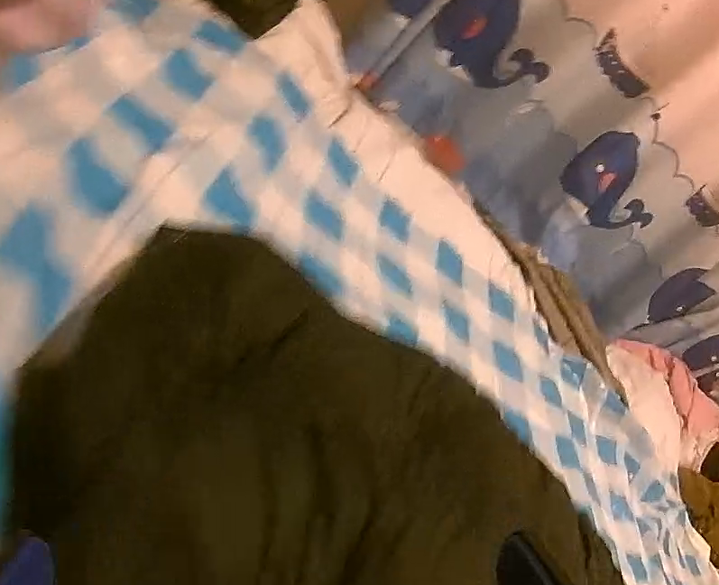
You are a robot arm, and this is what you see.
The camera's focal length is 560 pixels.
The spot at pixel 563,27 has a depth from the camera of 95.1 cm.
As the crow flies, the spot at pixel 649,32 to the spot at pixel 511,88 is 34.5 cm.
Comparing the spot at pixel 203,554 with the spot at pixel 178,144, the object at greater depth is the spot at pixel 178,144.
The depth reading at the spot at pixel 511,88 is 101.8 cm.
